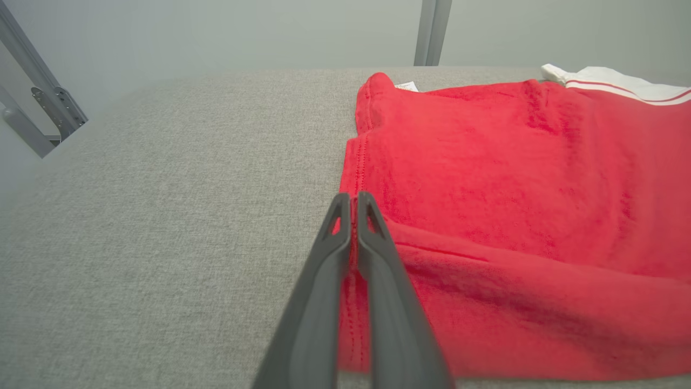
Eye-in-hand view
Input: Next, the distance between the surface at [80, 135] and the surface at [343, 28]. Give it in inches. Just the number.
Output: 21
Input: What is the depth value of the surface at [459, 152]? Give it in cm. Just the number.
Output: 22
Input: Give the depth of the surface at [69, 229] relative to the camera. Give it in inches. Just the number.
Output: 7
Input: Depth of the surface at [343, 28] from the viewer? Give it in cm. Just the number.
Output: 61
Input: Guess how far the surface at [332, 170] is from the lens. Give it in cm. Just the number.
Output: 21
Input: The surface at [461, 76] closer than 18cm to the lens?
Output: Nope.
